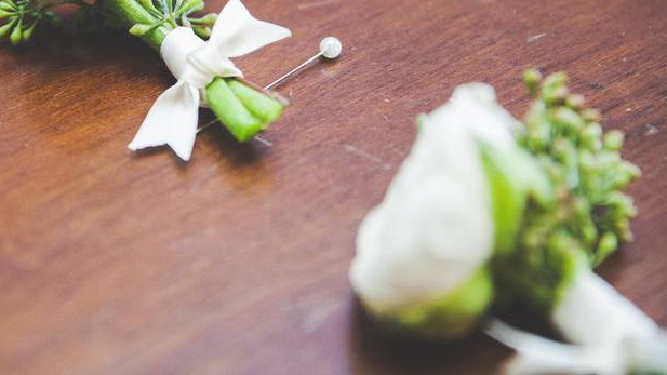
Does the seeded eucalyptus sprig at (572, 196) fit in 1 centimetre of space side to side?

No.

